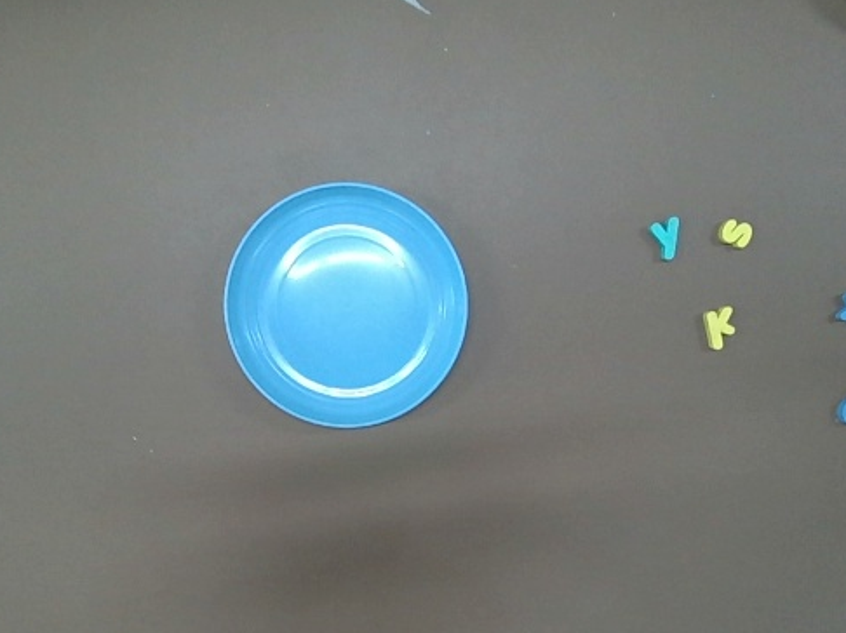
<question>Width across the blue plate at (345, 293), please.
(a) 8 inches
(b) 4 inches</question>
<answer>a</answer>
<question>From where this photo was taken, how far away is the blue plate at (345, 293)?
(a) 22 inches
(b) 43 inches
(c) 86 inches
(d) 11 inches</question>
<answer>a</answer>
